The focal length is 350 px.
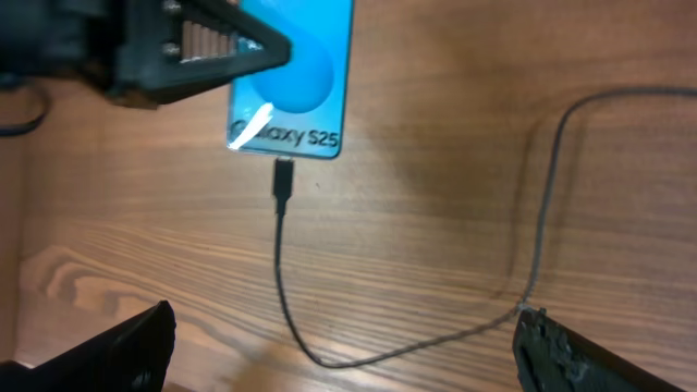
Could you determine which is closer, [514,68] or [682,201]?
[682,201]

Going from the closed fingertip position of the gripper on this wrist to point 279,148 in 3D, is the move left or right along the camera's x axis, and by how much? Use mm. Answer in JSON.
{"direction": "left", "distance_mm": 39}

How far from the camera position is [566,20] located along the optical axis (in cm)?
29.6

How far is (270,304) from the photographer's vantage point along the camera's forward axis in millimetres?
418

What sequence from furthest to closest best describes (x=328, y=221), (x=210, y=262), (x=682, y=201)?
(x=210, y=262)
(x=328, y=221)
(x=682, y=201)

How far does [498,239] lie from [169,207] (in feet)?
1.428

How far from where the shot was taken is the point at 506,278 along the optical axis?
0.307 meters

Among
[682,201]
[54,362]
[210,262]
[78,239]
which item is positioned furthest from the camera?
[78,239]

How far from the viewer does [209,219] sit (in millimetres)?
470

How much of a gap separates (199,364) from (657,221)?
515 millimetres

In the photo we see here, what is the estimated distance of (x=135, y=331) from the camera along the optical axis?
7.8 cm

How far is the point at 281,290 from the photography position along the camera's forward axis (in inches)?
16.22

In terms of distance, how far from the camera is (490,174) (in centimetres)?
31.7

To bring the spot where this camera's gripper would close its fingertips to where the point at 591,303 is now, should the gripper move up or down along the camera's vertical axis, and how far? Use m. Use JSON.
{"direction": "down", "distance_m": 0.051}

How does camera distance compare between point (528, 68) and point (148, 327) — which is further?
point (528, 68)

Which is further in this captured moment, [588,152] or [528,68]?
[528,68]

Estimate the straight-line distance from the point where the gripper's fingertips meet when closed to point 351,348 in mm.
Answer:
303

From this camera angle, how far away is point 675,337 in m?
0.255

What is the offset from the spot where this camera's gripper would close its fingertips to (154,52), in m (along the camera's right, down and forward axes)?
(-0.091, -0.102, 0.072)

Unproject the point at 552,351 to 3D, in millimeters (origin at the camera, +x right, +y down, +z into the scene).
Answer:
(46, 35, 78)

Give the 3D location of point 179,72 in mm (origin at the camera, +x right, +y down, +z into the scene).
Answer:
(-82, -61, 174)

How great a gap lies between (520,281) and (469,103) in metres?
0.165

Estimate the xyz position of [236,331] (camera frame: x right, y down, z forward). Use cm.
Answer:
(-13.5, 17.1, 44.0)

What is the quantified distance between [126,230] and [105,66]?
0.464m

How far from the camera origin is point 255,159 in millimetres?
440

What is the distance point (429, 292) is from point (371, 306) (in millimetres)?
62

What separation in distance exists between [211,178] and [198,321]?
19.3cm
